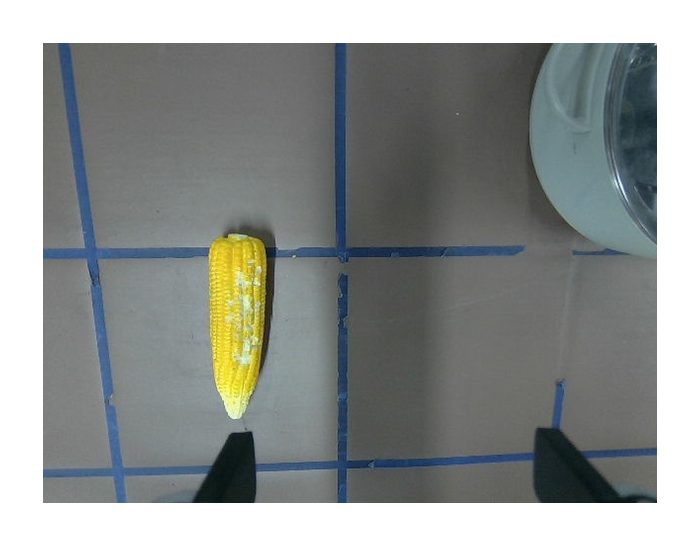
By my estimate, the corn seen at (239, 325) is 41.7 cm from the camera.
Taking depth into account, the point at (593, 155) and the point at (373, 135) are 19.0 cm apart.
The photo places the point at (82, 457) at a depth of 48.7 cm.
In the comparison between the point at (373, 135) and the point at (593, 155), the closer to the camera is the point at (593, 155).
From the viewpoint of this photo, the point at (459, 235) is 45.5 cm away.
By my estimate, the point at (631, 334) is 48.8 cm from the camera.
